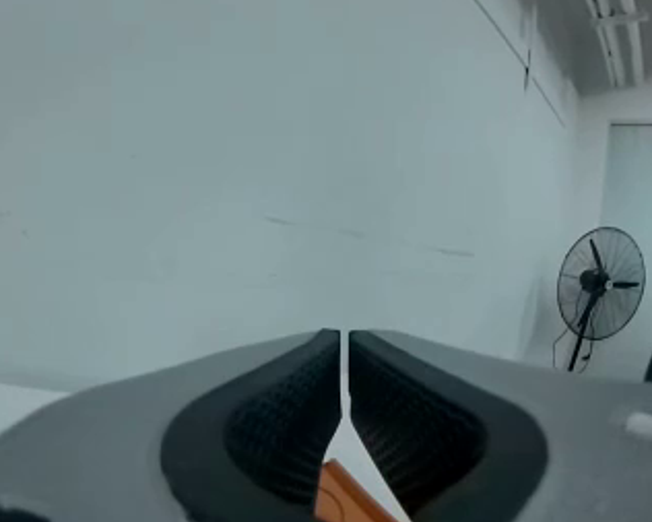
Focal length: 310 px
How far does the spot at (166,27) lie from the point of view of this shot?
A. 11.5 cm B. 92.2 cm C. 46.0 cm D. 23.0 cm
C
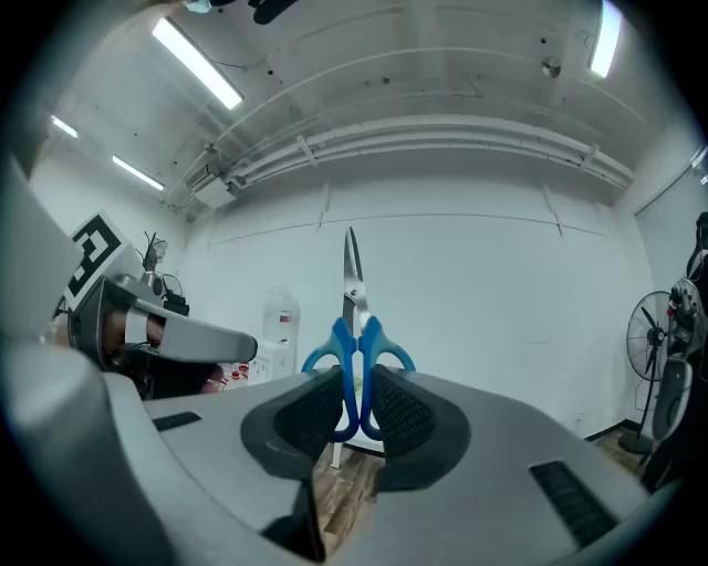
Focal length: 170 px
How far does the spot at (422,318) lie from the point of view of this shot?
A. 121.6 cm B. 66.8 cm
A
